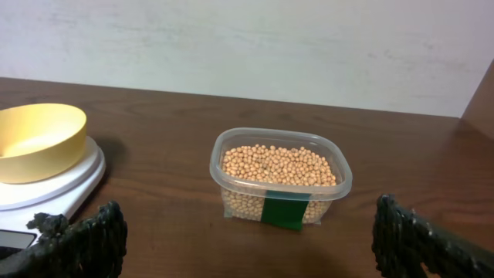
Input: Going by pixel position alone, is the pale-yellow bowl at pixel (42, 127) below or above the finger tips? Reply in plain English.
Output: In the picture, the pale-yellow bowl at pixel (42, 127) is above the finger tips.
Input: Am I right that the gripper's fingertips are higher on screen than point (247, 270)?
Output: Yes.
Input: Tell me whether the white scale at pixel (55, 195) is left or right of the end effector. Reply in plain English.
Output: Left.
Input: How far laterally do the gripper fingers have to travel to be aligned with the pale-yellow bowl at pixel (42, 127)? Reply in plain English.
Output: 0.266 m to the left to line up with the pale-yellow bowl.
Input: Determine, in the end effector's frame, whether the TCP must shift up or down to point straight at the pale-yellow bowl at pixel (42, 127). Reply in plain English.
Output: In the gripper frame, pointing straight at the pale-yellow bowl at pixel (42, 127) requires the gripper to move down.
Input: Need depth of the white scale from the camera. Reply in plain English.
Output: 0.273 m.
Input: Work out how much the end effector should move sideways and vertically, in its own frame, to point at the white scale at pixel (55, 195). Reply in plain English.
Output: The in-plane displacement from the gripper axis to the white scale at pixel (55, 195) amounts to 0.208 m to the left and 0.100 m down.
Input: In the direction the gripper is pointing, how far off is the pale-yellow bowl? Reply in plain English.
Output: 0.226 m forward.
